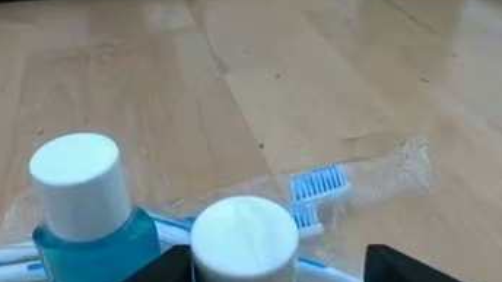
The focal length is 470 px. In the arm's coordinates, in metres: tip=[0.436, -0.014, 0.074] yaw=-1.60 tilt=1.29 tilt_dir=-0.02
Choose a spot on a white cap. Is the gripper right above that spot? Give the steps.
White cap: pixel (245, 233)
Spot straight below the gripper: (278, 262)
Offset right in the image ≈ -0.007 m
Offset up in the image ≈ -0.003 m
Image right, in the arm's axes = (cos(yaw), sin(yaw)) = (cos(-1.60), sin(-1.60)) = (-0.029, -1.000)
Image up, in the arm's axes = (-sin(yaw), cos(yaw)) = (1.000, -0.029)
Move = offset right × image right + offset up × image up = -0.007 × (-0.029, -1.000) + (-0.003) × (1.000, -0.029) = (-0.003, 0.007) m
Target = tip + move = (0.436, -0.014) + (-0.003, 0.007) = (0.433, -0.007) m
Distance to move = √((-0.003)² + 0.007²) = 0.008 m
Lined up (within 0.02 m)? 0.008 < 0.02, so yes
